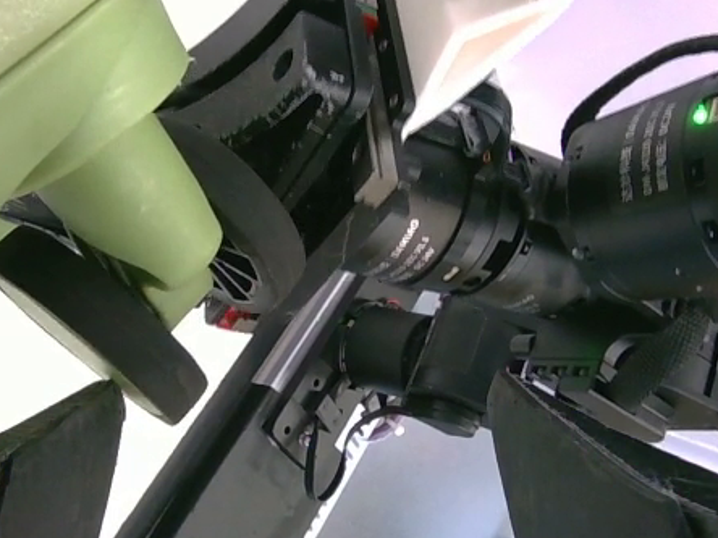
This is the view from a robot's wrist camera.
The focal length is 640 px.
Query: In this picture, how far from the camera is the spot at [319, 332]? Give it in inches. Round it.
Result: ~18 inches
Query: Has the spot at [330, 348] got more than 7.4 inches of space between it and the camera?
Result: Yes
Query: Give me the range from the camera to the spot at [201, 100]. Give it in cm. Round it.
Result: ~17 centimetres
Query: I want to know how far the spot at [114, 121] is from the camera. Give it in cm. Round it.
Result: ~10 centimetres
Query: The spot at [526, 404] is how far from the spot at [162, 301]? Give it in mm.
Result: ~77 millimetres
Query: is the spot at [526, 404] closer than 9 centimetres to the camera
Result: No
